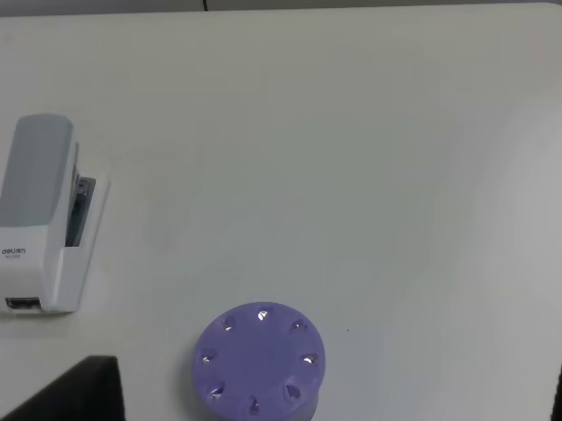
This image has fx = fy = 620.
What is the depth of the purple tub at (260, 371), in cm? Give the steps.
Physical size ≈ 7.4 cm
Opposite edges: (195, 358), (320, 388)
Size in pixels = √((320 − 195)² + (388 − 358)²) = 129 px
Distance = focal length × physical size ÷ size in pixels = 620 × 7.4 ÷ 129 = 35.6 cm
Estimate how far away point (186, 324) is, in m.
0.43
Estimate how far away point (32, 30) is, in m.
0.63
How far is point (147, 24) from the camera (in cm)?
63.9
